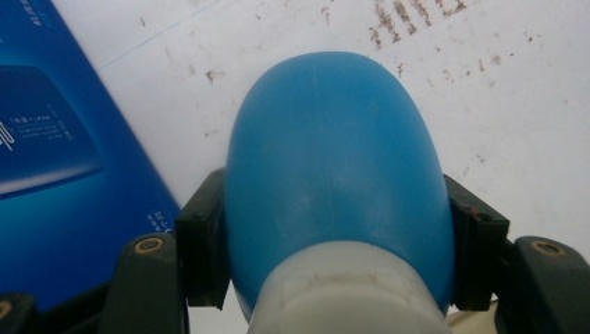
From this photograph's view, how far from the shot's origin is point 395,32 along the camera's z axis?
199 millimetres

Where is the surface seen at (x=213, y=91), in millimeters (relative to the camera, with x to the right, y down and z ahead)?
(-58, -55, 215)

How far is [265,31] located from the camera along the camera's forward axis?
0.203m

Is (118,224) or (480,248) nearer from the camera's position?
(480,248)

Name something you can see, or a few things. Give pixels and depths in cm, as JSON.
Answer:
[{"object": "bottle", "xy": [333, 160], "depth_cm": 7.6}]

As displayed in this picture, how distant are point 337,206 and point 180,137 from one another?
0.599 feet

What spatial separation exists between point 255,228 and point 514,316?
0.205ft

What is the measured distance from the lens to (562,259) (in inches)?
2.57

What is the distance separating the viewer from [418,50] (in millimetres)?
201

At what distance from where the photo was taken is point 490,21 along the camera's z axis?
0.194 m

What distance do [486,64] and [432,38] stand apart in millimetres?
41

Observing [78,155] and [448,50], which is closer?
[78,155]

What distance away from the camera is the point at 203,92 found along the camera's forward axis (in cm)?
21.5

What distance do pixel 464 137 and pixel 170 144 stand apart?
215 mm

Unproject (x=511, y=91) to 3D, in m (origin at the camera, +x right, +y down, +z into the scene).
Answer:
(0.148, -0.052, 0.205)

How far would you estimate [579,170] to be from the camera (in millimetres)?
217

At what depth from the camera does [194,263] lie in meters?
0.078

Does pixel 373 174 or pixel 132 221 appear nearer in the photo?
pixel 373 174
